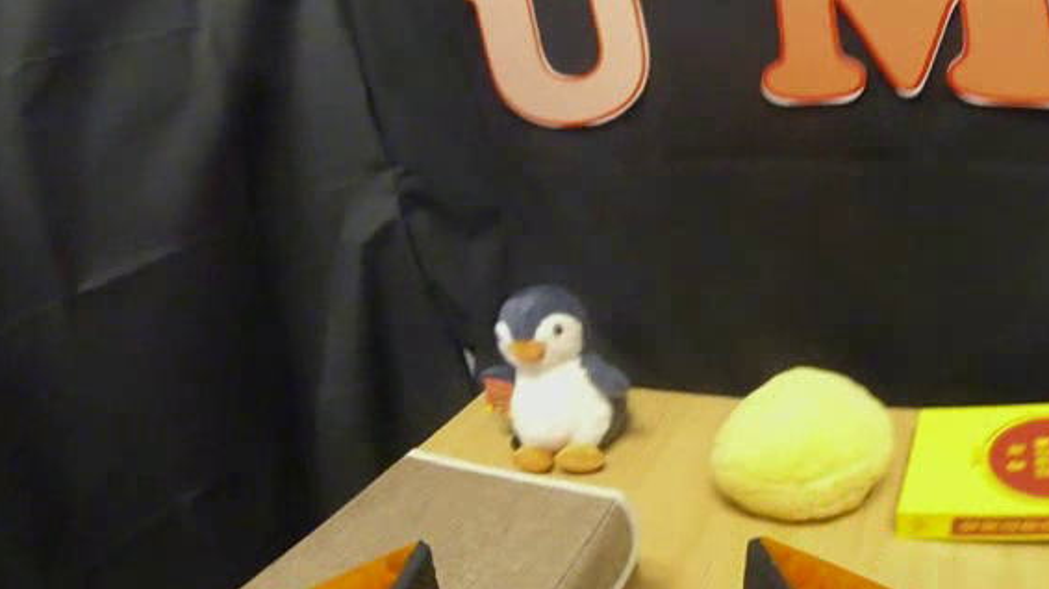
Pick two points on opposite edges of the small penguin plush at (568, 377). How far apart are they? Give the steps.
Real size ≈ 12.1 cm
Endpoints: (512, 387), (616, 370)
Apparent size = sqrt((616 - 512)^2 + (387 - 370)^2) = 105 px
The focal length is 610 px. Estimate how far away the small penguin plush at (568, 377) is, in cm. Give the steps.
Depth = focal length * real size / apparent size = 610 * 12.1 / 105 = 70.3 cm
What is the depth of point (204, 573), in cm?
73.1
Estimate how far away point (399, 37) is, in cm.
93.4
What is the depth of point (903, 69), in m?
0.57
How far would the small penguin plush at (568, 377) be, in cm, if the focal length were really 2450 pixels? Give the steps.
Depth = focal length * real size / apparent size = 2450 * 12.1 / 105 = 282.3 cm
